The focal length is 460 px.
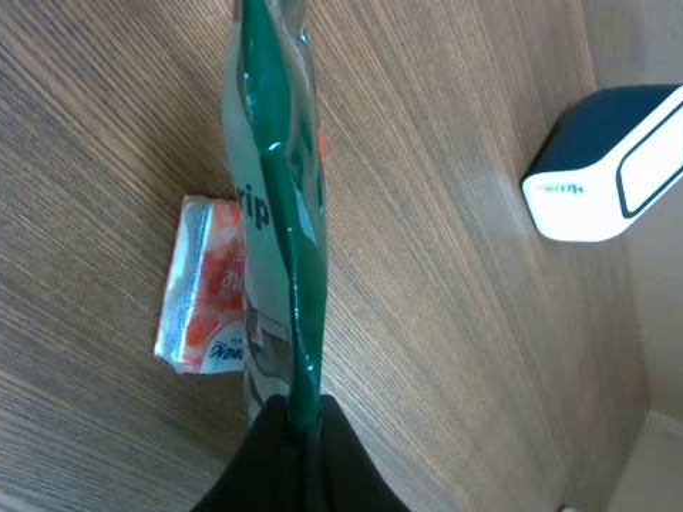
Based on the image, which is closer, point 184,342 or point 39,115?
point 39,115

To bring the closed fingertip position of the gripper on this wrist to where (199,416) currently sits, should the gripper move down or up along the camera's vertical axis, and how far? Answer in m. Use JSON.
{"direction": "down", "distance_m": 0.047}

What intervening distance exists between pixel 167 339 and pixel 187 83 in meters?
0.109

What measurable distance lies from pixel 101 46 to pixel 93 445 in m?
0.165

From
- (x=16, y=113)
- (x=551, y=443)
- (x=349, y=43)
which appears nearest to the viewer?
(x=16, y=113)

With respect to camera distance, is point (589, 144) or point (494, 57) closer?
point (494, 57)

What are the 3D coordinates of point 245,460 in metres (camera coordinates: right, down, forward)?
(-0.014, 0.029, 0.065)

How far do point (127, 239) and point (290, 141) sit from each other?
5.14 inches

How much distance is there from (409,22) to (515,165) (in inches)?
6.52

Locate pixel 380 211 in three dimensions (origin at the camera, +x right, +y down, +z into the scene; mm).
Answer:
(23, -28, 288)

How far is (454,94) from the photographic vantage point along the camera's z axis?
316 millimetres

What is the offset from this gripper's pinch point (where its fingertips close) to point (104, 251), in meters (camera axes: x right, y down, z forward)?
(-0.088, -0.036, 0.085)

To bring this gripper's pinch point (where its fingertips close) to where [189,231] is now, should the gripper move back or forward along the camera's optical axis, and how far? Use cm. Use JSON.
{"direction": "forward", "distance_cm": 9.4}

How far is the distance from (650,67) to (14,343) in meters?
0.514

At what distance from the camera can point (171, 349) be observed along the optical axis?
188 millimetres

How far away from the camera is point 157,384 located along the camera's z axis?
20.7 cm

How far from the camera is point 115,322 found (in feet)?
0.619

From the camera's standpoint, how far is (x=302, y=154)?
8.5 cm

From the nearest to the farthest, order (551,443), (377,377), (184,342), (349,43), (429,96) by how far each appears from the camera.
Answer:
1. (184,342)
2. (349,43)
3. (429,96)
4. (377,377)
5. (551,443)

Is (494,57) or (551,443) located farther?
(551,443)

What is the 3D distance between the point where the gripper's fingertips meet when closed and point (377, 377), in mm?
233

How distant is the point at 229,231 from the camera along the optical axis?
0.188 meters

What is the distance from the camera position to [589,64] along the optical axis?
0.439 metres

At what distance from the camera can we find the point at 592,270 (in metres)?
0.556

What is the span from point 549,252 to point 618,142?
13.6 centimetres

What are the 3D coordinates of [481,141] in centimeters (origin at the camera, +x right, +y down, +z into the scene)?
(10.2, -8.4, 34.8)

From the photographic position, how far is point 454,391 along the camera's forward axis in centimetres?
39.5
